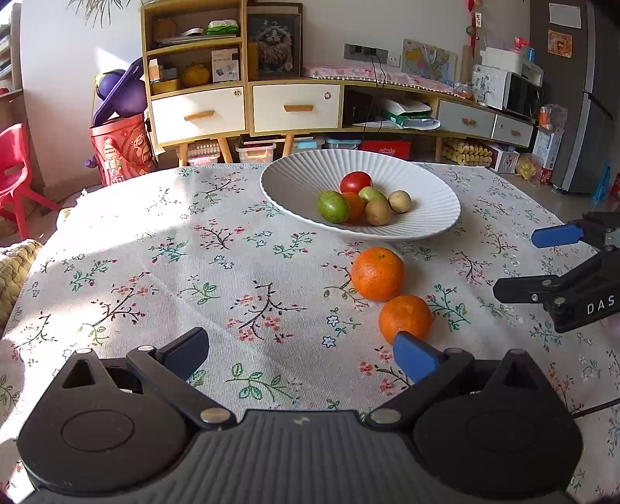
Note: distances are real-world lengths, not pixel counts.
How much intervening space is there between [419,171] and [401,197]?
3.34 inches

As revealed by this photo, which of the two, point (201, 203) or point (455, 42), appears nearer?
point (201, 203)

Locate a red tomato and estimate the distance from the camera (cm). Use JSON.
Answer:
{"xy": [355, 181], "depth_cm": 31.1}

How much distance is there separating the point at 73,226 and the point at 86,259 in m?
0.09

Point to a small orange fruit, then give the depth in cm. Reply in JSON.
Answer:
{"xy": [355, 207], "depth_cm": 27.1}

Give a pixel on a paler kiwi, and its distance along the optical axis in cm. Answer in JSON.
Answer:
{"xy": [400, 201], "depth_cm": 28.2}

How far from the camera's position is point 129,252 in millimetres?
249

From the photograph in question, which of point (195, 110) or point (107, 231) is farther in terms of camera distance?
point (195, 110)

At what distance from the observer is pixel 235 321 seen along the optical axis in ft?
0.65

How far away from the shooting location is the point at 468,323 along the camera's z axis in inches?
7.66

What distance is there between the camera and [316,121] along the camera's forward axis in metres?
1.11

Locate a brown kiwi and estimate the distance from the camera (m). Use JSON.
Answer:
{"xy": [378, 212], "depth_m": 0.266}

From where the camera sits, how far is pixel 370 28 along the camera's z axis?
107.9cm

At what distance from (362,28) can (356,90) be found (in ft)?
1.36

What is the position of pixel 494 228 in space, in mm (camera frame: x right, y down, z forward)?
(255, -48, 317)

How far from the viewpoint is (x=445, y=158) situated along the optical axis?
4.890 feet

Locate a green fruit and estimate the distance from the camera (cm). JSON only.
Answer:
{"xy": [331, 207], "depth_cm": 25.0}

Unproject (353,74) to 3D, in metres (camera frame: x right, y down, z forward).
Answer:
(0.230, -0.845, 1.061)

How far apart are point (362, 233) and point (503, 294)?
0.381 ft

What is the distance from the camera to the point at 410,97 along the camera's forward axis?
126.1 centimetres

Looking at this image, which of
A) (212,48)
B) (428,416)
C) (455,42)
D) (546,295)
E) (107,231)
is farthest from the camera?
(455,42)

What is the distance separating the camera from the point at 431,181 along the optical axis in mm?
314

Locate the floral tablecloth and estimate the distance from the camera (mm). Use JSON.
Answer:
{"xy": [154, 271], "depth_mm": 232}
